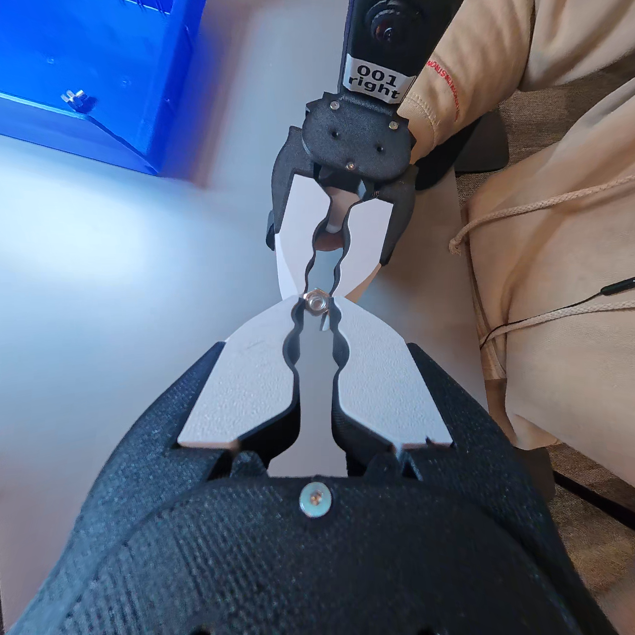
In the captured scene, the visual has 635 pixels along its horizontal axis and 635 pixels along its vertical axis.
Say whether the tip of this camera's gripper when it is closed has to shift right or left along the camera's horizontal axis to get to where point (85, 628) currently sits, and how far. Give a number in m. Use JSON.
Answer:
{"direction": "left", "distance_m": 0.031}

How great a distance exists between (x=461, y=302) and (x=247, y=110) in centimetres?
34.2

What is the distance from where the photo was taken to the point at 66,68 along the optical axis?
290 millimetres

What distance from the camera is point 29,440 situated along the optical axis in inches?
10.94

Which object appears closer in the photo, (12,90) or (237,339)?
(237,339)

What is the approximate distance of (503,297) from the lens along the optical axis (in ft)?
0.964

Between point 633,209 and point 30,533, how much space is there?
635 mm

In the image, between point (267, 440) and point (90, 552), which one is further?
point (267, 440)

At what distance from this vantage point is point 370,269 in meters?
0.167

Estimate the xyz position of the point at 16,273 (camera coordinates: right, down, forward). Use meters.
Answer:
(-0.318, -0.046, 0.281)

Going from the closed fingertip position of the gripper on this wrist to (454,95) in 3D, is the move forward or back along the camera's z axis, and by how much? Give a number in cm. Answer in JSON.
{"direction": "forward", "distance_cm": 9.6}

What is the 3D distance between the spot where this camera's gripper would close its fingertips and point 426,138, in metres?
0.219

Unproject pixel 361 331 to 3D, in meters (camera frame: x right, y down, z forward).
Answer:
(0.017, 0.005, 0.101)

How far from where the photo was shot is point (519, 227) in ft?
0.860

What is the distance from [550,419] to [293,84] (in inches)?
18.24

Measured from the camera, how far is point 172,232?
0.981 feet

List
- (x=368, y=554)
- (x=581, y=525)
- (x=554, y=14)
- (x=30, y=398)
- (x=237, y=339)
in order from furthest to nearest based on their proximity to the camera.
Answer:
1. (x=581, y=525)
2. (x=30, y=398)
3. (x=554, y=14)
4. (x=237, y=339)
5. (x=368, y=554)

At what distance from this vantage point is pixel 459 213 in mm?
334

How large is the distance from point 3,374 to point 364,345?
392mm

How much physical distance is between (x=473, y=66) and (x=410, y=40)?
0.595 ft

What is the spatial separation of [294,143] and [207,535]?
19.4 centimetres

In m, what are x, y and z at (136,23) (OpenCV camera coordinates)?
(-0.203, -0.329, 0.299)

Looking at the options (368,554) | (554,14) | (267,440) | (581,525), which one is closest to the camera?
(368,554)

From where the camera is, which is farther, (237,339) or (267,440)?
(237,339)

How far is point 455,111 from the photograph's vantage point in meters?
0.251

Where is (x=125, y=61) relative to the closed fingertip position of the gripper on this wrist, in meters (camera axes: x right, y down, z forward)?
(-0.214, -0.277, 0.152)

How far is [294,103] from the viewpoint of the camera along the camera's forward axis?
1.040 ft
